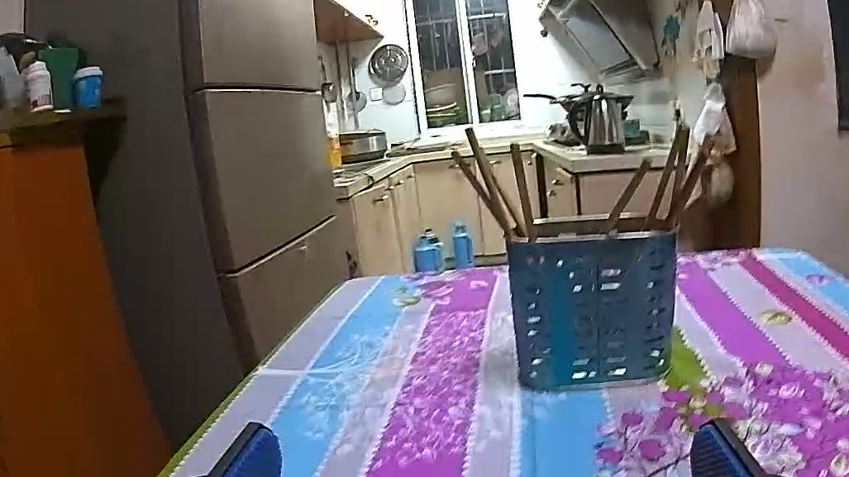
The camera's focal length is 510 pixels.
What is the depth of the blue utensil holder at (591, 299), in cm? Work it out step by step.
Actual size ≈ 14.6 cm
Edge pixels: (513, 306), (674, 302)
Apparent size = √((674 − 513)² + (306 − 302)²) = 161 px
Depth = focal length × actual size ÷ apparent size = 510 × 14.6 ÷ 161 = 46.2 cm
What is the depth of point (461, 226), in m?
3.312
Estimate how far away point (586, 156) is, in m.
1.846
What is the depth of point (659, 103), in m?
2.299
